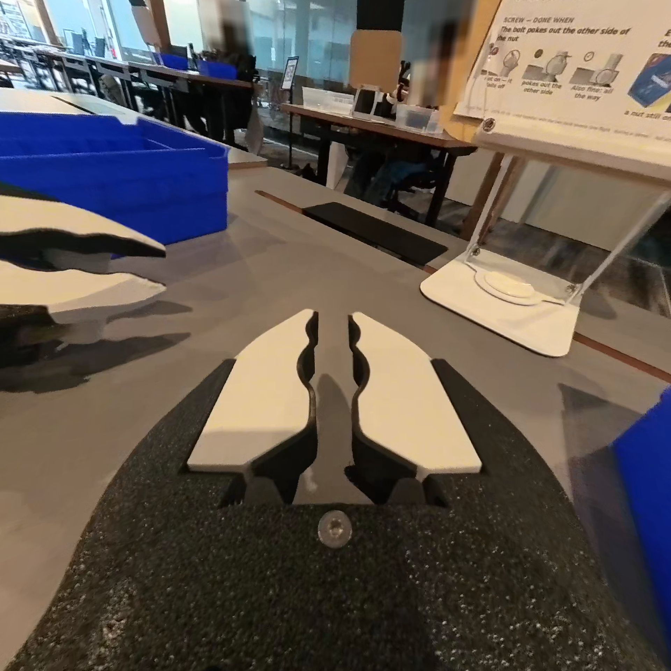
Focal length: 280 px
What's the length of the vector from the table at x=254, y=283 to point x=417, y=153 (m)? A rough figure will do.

The distance of the table at x=254, y=283 from point x=417, y=153 is about 1.61 m.

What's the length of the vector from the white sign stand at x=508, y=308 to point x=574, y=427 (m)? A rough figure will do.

The distance of the white sign stand at x=508, y=308 from point x=574, y=427 is about 0.16 m.

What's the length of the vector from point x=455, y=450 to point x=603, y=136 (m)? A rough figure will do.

The distance of point x=455, y=450 from point x=603, y=136 is about 0.35 m.

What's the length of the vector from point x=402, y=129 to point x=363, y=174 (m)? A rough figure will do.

The distance of point x=402, y=129 from point x=363, y=174 is about 0.55 m.

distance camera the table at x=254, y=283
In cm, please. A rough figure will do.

In this image, the depth of the table at x=254, y=283 is roughly 31 cm.

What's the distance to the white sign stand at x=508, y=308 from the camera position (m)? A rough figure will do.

In camera coordinates, the white sign stand at x=508, y=308 has a depth of 0.34 m.

